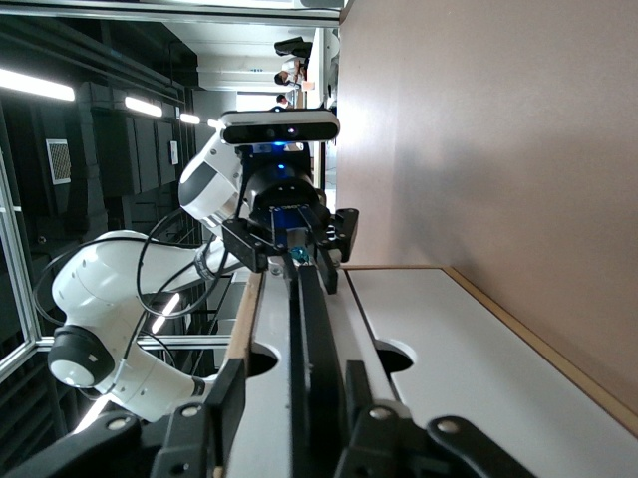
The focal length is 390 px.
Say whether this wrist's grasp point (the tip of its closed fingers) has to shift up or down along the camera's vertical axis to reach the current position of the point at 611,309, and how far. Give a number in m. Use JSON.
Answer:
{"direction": "up", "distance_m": 0.024}

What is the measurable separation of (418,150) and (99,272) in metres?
0.465

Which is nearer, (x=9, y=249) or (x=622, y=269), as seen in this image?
(x=622, y=269)

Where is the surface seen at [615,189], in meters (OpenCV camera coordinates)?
(0.150, -0.026, 0.195)

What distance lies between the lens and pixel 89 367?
1.834 feet

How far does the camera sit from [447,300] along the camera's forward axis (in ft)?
0.998

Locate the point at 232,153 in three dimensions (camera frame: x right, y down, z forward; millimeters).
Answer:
(-92, -90, 401)

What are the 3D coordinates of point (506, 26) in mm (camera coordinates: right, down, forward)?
(142, -164, 293)

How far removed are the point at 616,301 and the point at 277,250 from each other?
22.7 centimetres

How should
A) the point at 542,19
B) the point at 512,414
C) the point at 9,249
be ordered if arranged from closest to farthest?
the point at 512,414, the point at 542,19, the point at 9,249

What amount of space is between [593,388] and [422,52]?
42.3cm

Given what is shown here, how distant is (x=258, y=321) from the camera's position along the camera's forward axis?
26.8cm

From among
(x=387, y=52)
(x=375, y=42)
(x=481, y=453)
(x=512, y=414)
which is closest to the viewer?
(x=481, y=453)

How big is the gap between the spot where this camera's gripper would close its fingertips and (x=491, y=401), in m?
0.098

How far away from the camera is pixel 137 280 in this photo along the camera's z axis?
1.698 feet

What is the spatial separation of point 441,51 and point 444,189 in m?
0.154

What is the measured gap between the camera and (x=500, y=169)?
303 millimetres

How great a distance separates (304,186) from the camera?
33.1 cm

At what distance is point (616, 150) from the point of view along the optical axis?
194mm

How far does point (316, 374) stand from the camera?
0.156 meters

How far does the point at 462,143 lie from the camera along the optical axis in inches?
14.65

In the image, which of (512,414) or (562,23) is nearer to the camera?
(512,414)

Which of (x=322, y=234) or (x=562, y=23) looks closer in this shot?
(x=562, y=23)

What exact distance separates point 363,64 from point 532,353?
0.775m

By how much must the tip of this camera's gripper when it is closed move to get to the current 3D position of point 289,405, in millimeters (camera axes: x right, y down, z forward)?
(-4, 19, 19)

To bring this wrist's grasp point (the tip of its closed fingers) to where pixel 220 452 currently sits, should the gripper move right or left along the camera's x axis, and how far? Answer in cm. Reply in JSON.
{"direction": "left", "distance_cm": 2.2}

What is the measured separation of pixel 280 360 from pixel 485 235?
0.208 m
